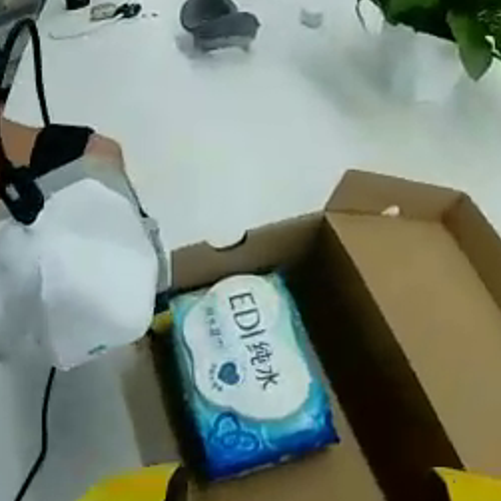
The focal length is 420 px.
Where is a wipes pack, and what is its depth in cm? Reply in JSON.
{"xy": [254, 394], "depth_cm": 26.0}
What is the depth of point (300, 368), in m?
0.27
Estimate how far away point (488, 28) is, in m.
0.45
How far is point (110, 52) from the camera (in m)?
0.62
